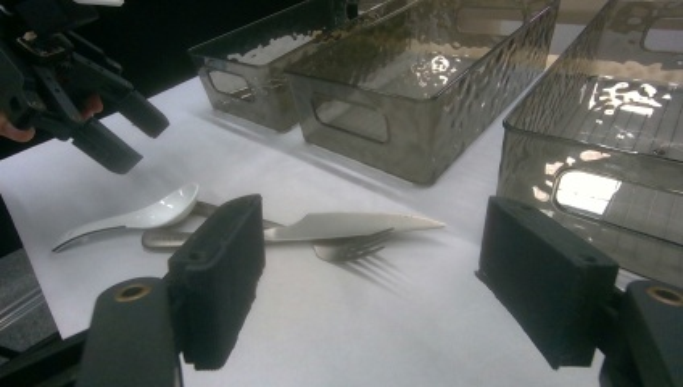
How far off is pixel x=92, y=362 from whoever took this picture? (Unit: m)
0.049
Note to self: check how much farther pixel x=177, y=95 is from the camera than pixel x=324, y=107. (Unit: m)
0.208
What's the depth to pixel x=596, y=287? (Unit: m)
0.066
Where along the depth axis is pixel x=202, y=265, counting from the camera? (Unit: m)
0.067
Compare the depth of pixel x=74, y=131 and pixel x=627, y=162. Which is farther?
pixel x=74, y=131
